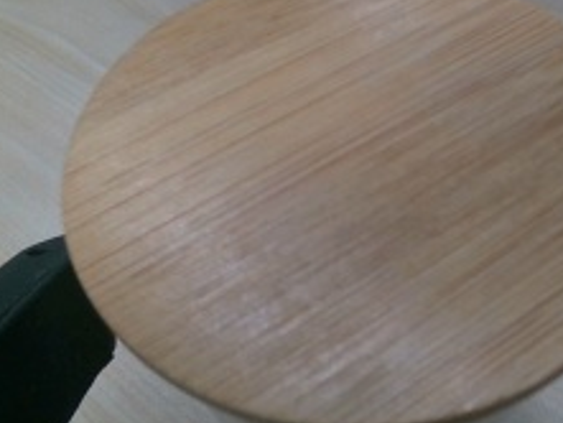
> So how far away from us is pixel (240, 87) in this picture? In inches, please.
2.8 inches.
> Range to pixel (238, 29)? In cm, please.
Roughly 7.7 centimeters from the viewpoint.
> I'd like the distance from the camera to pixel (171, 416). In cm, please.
Depth: 13.3 centimeters.
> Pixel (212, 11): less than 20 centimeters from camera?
yes
